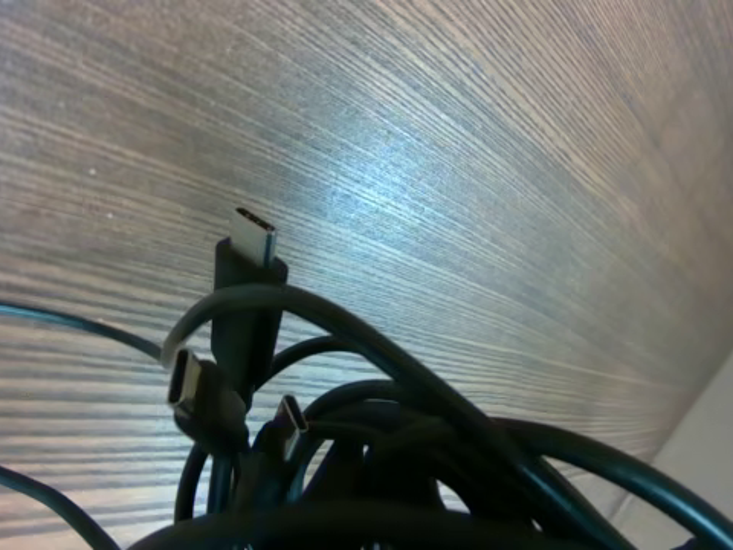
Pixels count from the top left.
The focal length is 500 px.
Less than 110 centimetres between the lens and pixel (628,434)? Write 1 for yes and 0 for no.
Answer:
1
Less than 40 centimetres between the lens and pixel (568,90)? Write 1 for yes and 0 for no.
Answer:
1
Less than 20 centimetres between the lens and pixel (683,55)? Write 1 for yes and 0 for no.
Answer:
0
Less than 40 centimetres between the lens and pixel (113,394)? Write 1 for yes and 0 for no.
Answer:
1
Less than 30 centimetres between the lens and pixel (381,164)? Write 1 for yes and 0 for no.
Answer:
1
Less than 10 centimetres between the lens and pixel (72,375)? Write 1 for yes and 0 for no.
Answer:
0
